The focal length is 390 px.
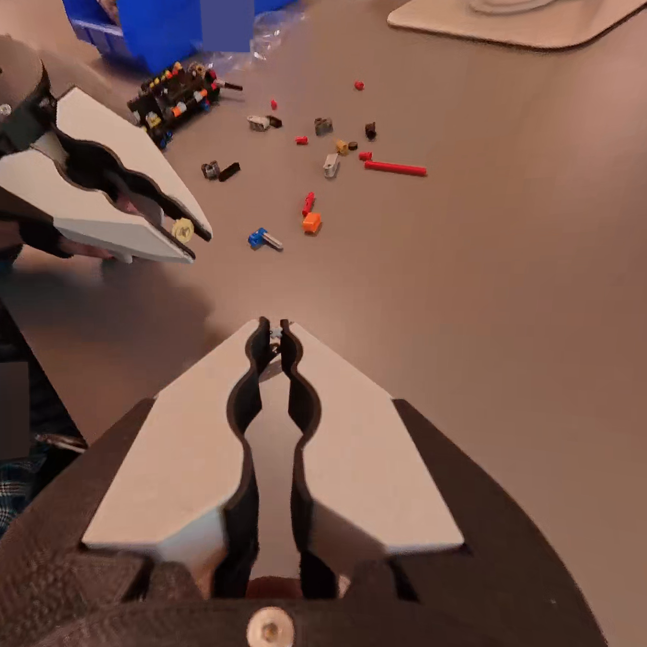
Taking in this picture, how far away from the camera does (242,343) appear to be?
0.11m

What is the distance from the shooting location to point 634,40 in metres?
0.39

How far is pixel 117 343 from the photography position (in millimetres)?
239

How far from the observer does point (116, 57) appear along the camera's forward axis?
56.1cm

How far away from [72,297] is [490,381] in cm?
28.0

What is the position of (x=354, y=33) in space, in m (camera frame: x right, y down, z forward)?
(0.029, -0.333, 0.504)

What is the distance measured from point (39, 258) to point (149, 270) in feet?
0.37

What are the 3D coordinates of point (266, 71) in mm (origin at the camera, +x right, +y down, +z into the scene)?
(-71, -285, 478)

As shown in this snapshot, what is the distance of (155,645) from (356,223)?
0.27 meters

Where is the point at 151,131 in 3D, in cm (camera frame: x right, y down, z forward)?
(-17.6, -18.9, 39.5)

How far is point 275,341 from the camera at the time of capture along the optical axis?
0.22 meters

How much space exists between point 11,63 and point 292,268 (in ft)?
0.59

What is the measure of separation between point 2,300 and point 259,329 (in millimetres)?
278

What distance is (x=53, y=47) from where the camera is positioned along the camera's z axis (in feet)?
2.33

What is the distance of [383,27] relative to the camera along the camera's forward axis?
50.3cm

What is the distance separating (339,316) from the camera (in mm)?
233

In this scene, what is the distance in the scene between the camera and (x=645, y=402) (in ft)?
0.60
